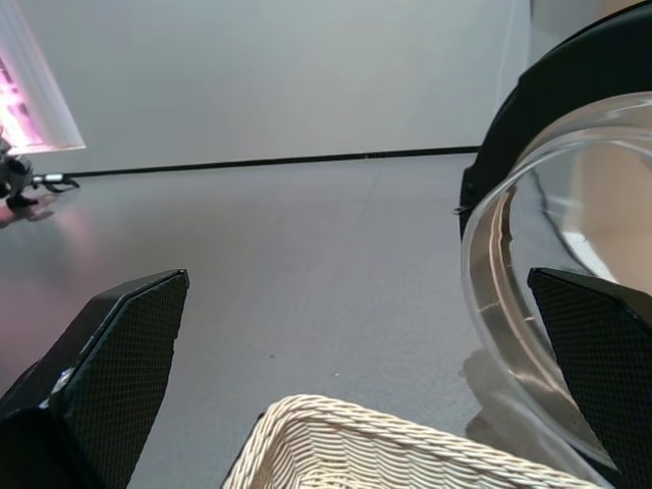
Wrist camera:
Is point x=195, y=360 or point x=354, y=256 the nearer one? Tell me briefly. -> Measured from the camera, the closer of point x=195, y=360 and point x=354, y=256 is point x=195, y=360.
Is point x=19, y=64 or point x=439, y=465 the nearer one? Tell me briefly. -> Measured from the camera, the closer of point x=19, y=64 and point x=439, y=465 is point x=439, y=465.
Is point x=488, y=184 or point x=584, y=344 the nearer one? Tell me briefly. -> Measured from the camera, the closer of point x=488, y=184 and point x=584, y=344 is point x=584, y=344.
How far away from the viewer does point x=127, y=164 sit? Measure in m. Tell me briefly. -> The distance between the lens and point x=127, y=164 is 2.244 m.
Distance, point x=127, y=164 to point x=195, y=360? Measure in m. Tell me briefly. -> The distance from point x=127, y=164 to point x=195, y=360 is 1.692 m.
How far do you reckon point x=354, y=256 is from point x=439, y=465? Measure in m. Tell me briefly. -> The distance of point x=354, y=256 from point x=439, y=465 is about 0.944 m.
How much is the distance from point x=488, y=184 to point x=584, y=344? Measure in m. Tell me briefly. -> Taking depth into account, point x=488, y=184 and point x=584, y=344 are 0.370 m apart.
